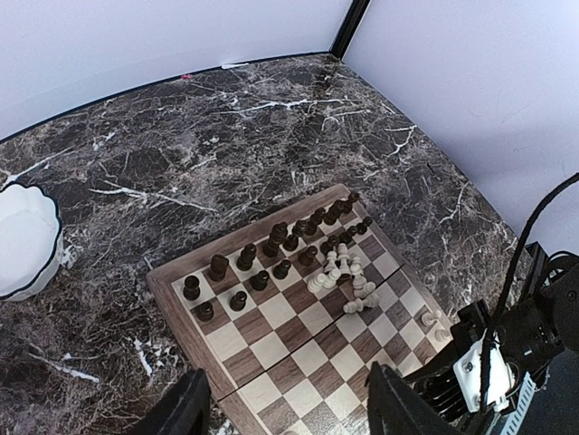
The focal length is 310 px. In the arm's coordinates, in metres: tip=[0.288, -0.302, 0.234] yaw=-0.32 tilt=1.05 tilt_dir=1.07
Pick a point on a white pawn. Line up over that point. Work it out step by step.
White pawn: at (314, 285)
Where the gripper would land: (220, 398)
Error right in the picture ~ 0.087 m
Error up in the picture ~ 0.118 m
Picture right, in the arm's axes = (cos(yaw), sin(yaw)) = (cos(-0.32), sin(-0.32)) = (0.949, -0.315)
Picture up, in the arm's axes = (-sin(yaw), cos(yaw)) = (0.315, 0.949)
Move = error right * picture right + error up * picture up = 0.087 * (0.949, -0.315) + 0.118 * (0.315, 0.949) = (0.120, 0.085) m
New position = tip + move = (0.288, -0.302) + (0.120, 0.085) = (0.408, -0.217) m
Length of the move = sqrt(0.120**2 + 0.085**2) = 0.147 m
Already lined up (within 0.02 m)? 0.147 >= 0.02, so no
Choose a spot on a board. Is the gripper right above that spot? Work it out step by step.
Board: at (286, 362)
Where the gripper would land: (220, 398)
Error right in the picture ~ 0.059 m
Error up in the picture ~ 0.038 m
Picture right, in the arm's axes = (cos(yaw), sin(yaw)) = (cos(-0.32), sin(-0.32)) = (0.949, -0.315)
Picture up, in the arm's axes = (-sin(yaw), cos(yaw)) = (0.315, 0.949)
Move = error right * picture right + error up * picture up = 0.059 * (0.949, -0.315) + 0.038 * (0.315, 0.949) = (0.068, 0.017) m
New position = tip + move = (0.288, -0.302) + (0.068, 0.017) = (0.356, -0.285) m
Length of the move = sqrt(0.068**2 + 0.017**2) = 0.070 m
Lined up (within 0.02 m)? 0.070 >= 0.02, so no
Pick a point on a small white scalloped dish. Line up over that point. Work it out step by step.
Small white scalloped dish: at (31, 224)
Where the gripper would land: (220, 398)
Error right in the picture ~ -0.250 m
Error up in the picture ~ 0.152 m
Picture right, in the arm's axes = (cos(yaw), sin(yaw)) = (cos(-0.32), sin(-0.32)) = (0.949, -0.315)
Picture up, in the arm's axes = (-sin(yaw), cos(yaw)) = (0.315, 0.949)
Move = error right * picture right + error up * picture up = -0.250 * (0.949, -0.315) + 0.152 * (0.315, 0.949) = (-0.189, 0.223) m
New position = tip + move = (0.288, -0.302) + (-0.189, 0.223) = (0.099, -0.079) m
Length of the move = sqrt((-0.189)**2 + 0.223**2) = 0.292 m
Already lined up (within 0.02 m)? 0.292 >= 0.02, so no
